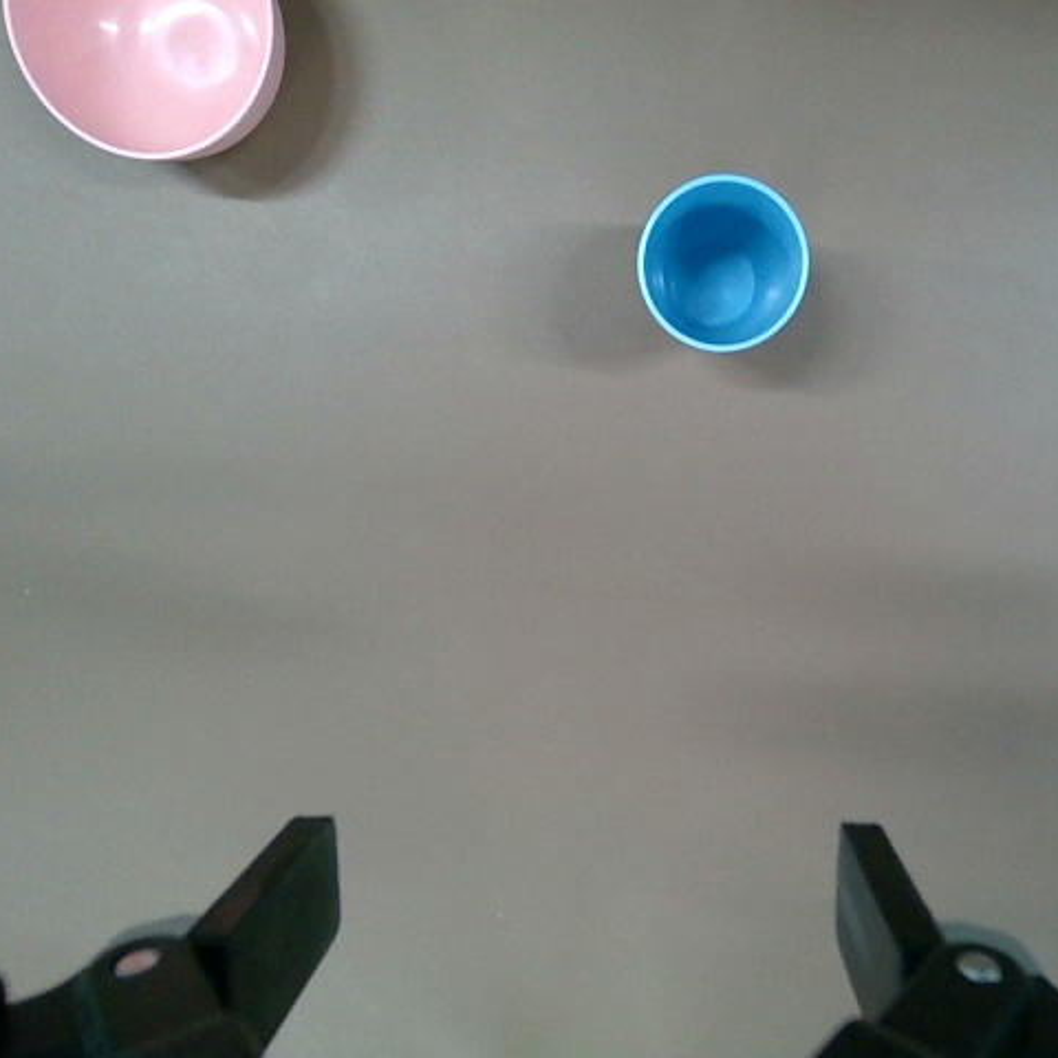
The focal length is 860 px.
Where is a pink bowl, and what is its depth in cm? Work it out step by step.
Pixel: (142, 69)
Endpoints: (27, 80), (281, 80)
Span in pixels = 281 - 27 = 254 px
True span ≈ 12.4 cm
Distance = focal length × true span / span in pixels = 860 × 12.4 / 254 = 42.0 cm
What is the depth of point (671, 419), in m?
0.510
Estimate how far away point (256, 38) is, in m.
0.463
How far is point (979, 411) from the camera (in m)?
0.504
